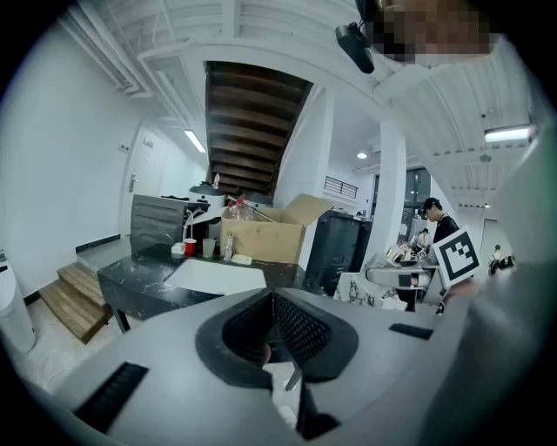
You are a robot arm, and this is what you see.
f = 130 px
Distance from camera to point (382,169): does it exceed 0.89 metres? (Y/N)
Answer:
Y
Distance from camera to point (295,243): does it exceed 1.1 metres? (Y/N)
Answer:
N
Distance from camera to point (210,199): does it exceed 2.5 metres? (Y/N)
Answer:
N
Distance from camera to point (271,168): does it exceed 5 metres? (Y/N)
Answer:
N
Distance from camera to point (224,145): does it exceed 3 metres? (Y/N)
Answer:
N
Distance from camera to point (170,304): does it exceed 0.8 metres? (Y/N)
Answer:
N
